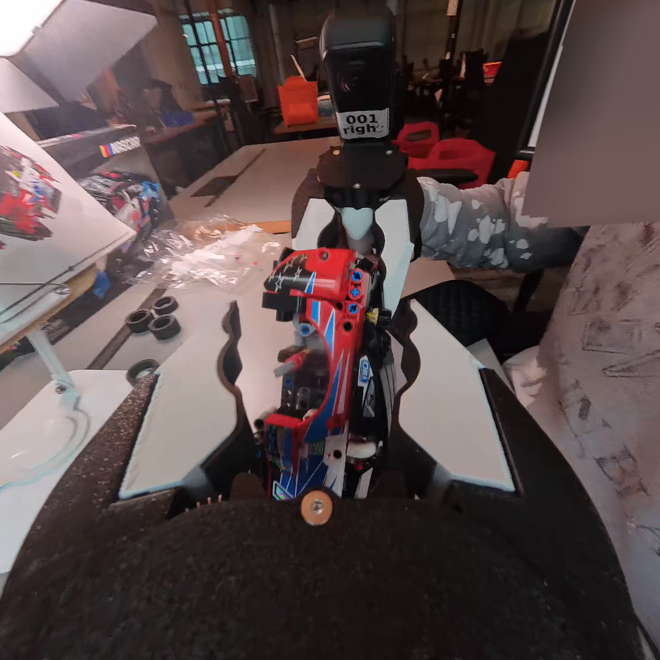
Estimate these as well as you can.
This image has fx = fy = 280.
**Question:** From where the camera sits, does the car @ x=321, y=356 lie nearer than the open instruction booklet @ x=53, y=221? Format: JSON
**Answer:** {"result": true}

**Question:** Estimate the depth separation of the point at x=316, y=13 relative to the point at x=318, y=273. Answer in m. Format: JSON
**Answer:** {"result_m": 4.300}

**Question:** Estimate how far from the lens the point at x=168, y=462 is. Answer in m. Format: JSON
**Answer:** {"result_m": 0.063}

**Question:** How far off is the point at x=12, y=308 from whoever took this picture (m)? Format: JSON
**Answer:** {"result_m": 0.248}

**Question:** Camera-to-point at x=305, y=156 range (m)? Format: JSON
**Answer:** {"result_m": 1.274}

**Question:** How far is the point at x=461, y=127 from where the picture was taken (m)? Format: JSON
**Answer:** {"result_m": 3.784}

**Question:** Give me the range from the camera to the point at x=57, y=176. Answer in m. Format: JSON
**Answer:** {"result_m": 0.360}

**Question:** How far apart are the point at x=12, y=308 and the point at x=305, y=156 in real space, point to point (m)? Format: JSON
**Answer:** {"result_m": 1.300}

